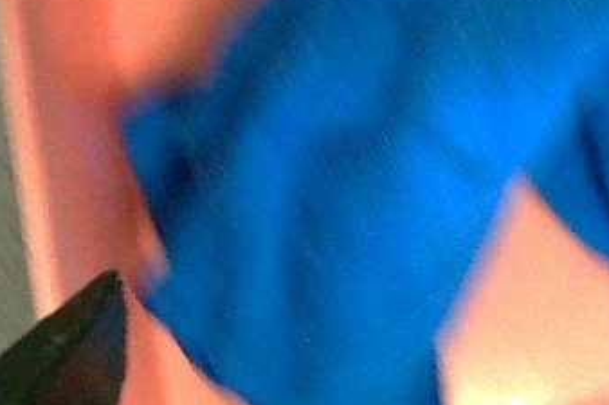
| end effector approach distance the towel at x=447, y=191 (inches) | 4 |
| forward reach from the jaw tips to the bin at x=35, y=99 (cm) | 9 |
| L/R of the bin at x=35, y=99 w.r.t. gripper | left |
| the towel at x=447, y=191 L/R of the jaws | right |
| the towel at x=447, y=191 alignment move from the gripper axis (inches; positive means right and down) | 1, 2 |
